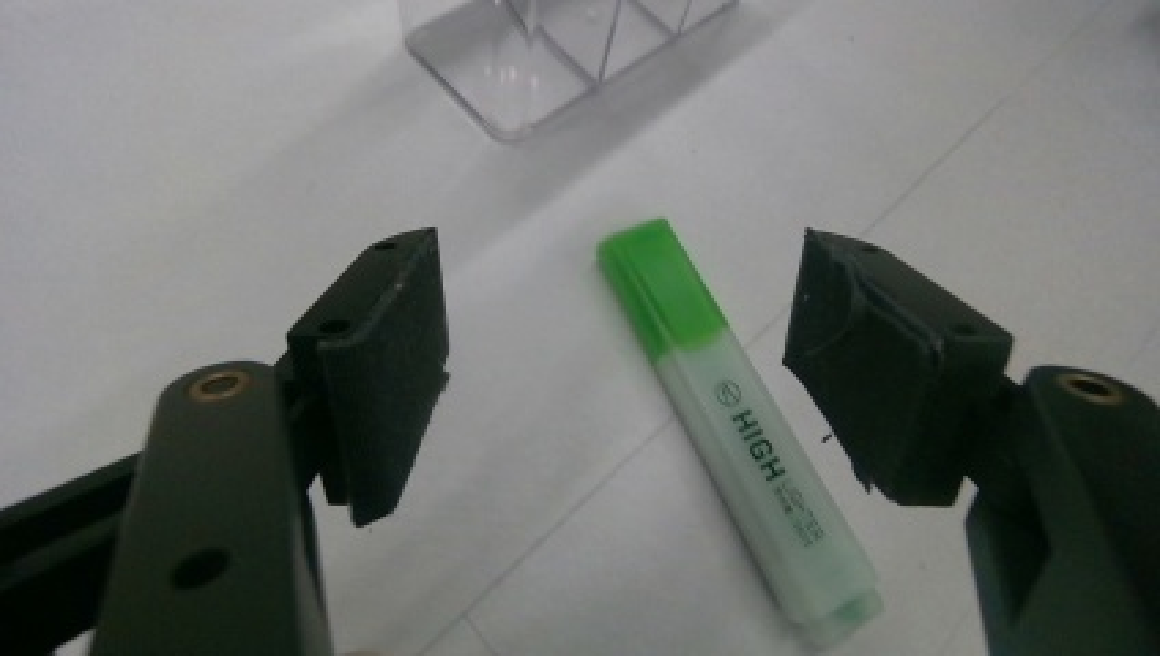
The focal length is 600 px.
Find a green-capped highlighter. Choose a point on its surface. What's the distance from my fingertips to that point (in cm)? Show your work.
Where the fingertips would meet: at (606, 302), depth ≈ 10.8 cm
Green-capped highlighter: at (811, 558), depth ≈ 14.6 cm
Ahead = object depth - fingertip depth = 14.6 - 10.8 = 3.8 cm
Right of the fingertips ≈ 5.2 cm
Down from the fingertips ≈ 6.2 cm
Total distance = sqrt(ahead^2 + right^2 + down^2) = sqrt(3.8^2 + 5.2^2 + 6.2^2) = 8.9 cm
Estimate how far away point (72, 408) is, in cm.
14.8
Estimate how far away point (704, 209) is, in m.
0.199
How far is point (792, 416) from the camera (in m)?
0.174
